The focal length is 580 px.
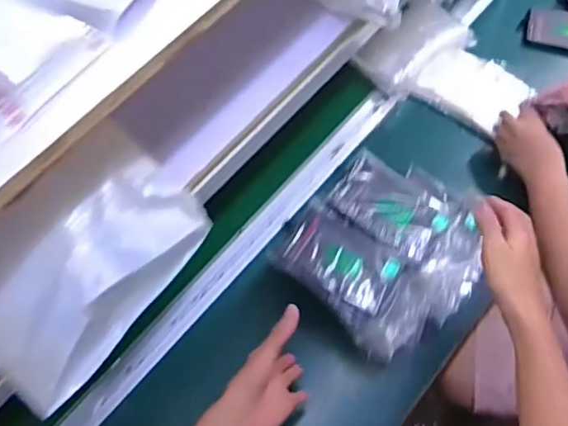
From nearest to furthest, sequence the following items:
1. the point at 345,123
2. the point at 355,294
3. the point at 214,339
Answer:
the point at 355,294 < the point at 214,339 < the point at 345,123

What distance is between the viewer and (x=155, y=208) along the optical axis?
1.759 feet

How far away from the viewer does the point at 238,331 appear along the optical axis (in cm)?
83.5

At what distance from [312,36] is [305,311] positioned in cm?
36.1

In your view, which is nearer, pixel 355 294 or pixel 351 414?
pixel 355 294

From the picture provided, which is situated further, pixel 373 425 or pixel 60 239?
pixel 373 425

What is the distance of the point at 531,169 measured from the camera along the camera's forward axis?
2.608 ft

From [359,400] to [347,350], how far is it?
65 mm

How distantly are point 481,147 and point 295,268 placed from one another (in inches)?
15.28

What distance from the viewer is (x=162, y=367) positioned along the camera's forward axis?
0.797 m

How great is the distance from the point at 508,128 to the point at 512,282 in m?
0.365

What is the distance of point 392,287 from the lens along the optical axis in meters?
0.684

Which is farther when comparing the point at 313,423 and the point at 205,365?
the point at 205,365

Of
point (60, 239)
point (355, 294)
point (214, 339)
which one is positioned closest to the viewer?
point (60, 239)

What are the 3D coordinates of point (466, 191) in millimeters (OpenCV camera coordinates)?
(268, -32, 848)

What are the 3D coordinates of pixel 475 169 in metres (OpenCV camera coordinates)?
(0.287, -0.065, 0.868)

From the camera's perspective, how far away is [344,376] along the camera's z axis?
0.753 m

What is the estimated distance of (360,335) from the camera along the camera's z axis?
2.286 feet

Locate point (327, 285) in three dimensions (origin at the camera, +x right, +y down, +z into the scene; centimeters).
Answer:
(5.1, 8.5, 68.6)

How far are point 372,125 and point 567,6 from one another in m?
0.436

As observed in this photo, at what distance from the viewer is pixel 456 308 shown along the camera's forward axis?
770 millimetres

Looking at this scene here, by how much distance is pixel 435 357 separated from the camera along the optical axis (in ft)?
2.568

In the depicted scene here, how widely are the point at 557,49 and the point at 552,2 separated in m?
0.104
